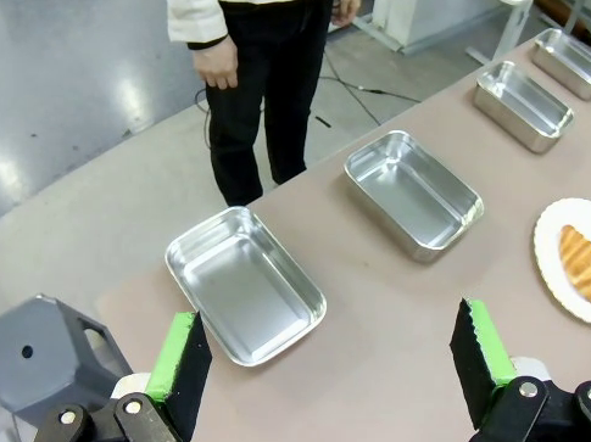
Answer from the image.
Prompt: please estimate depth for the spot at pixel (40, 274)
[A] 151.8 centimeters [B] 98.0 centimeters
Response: [A]

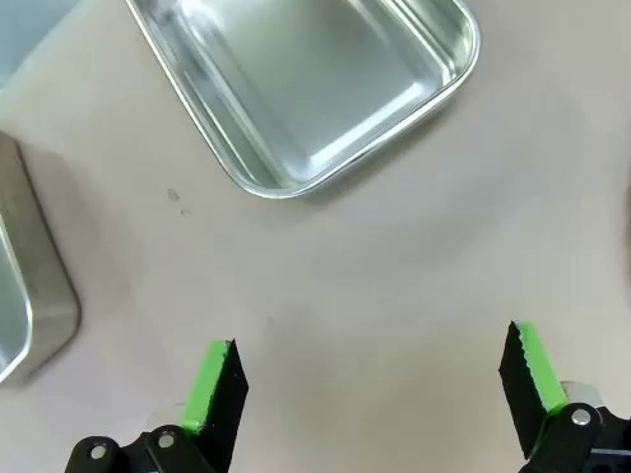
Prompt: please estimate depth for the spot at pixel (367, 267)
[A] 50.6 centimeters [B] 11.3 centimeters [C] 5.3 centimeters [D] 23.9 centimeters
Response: [D]

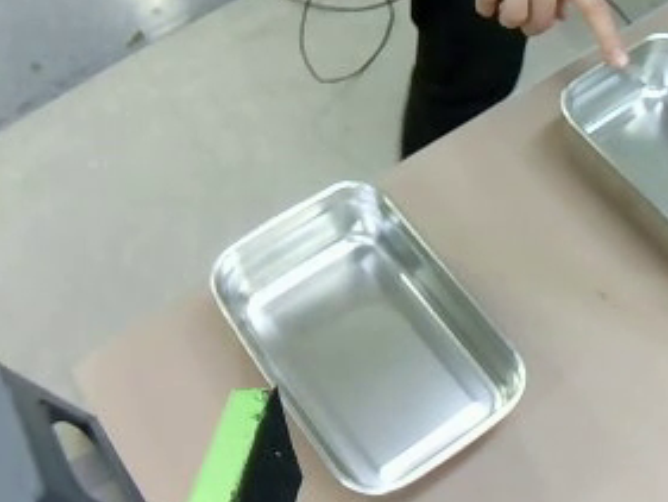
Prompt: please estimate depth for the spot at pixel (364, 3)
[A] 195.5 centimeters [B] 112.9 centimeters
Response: [A]

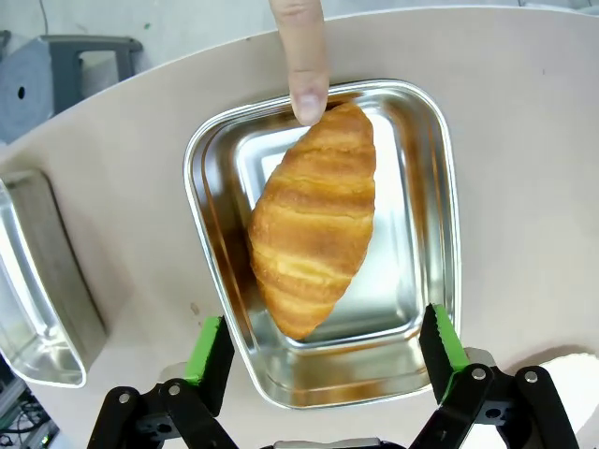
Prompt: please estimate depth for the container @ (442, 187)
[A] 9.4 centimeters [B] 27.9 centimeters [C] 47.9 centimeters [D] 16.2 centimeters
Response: [D]

